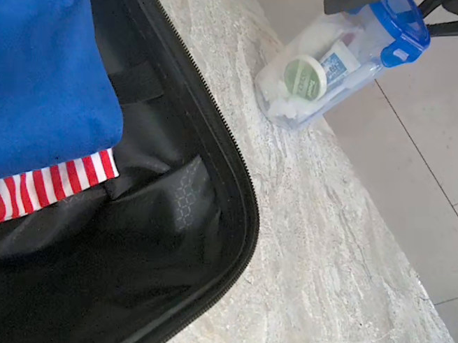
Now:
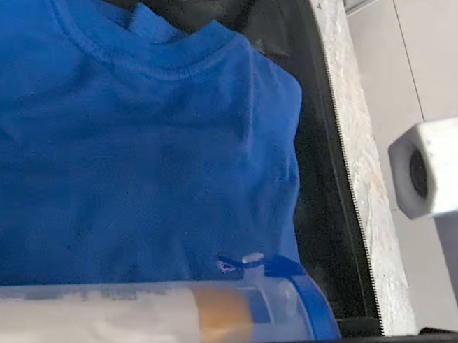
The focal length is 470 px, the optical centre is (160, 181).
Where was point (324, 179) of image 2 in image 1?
[133, 0]
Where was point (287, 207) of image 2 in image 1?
[74, 33]
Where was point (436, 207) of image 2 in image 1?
moved
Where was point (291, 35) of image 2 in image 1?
out of view
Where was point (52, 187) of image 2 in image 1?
out of view
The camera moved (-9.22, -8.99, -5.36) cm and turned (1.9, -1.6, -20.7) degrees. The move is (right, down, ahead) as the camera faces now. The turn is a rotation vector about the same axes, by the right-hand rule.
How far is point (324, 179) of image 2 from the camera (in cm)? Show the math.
Match in image 1: (133, 0)
Lens distortion: small, but non-square pixels can throw off triangulation
Estimated depth ~ 34.0 cm
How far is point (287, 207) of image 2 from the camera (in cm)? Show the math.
Match in image 1: (74, 33)
Lens distortion: small, but non-square pixels can throw off triangulation
Estimated depth ~ 30.1 cm
